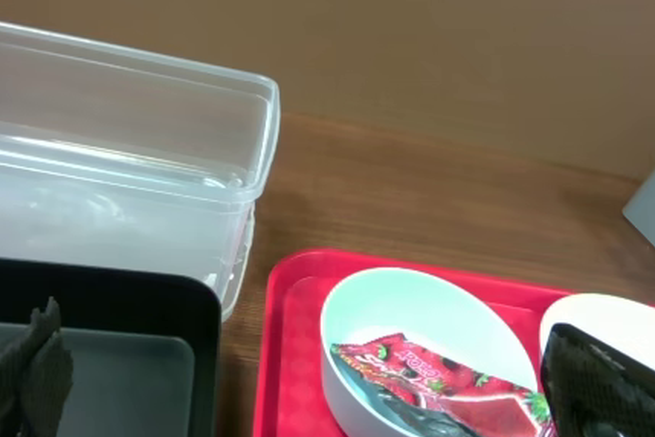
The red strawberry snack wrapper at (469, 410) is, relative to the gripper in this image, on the right.
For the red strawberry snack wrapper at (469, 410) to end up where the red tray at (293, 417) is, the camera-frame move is 8.8 cm to the left, 1.5 cm down and 2.3 cm forward.
